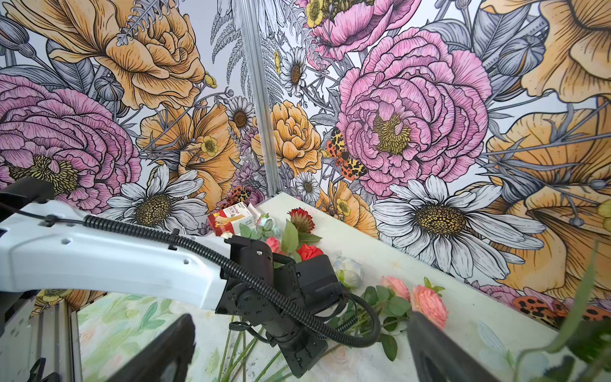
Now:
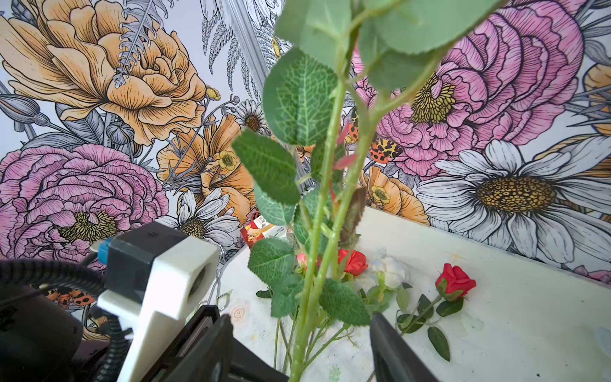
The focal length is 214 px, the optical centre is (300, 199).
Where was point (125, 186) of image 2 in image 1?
[100, 143]
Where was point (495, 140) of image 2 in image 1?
[432, 176]
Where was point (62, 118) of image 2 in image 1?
[50, 56]
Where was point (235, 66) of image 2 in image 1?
[236, 63]
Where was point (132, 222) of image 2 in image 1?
[96, 180]
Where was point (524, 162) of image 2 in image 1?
[448, 196]
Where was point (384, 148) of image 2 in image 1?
[353, 167]
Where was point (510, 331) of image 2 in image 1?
hidden
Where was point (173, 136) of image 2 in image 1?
[162, 107]
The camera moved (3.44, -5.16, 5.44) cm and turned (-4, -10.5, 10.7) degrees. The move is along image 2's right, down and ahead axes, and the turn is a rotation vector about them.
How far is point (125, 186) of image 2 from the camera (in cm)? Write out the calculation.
Same point in image 1: (100, 143)
Lens distortion: small
With the camera's turn undone = (100, 143) rotated by (4, 10.5, -10.7) degrees = (154, 166)
Parallax in x = 154 − 125 = 29 px
Pixels from centre = 154 − 300 = -146 px
Depth = (focal length × move right − pixels from centre × move ahead) ÷ parallax = (214 × 3.44 − (-146) × 5.44) ÷ 29 = (736.16 − (-794.24)) ÷ 29 = 1530.4 ÷ 29 = 52.8 cm
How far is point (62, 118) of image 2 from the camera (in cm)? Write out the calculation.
Same point in image 1: (50, 56)
Lens distortion: small, but non-square pixels can throw off triangulation
Estimated depth ≈ 43.0 cm
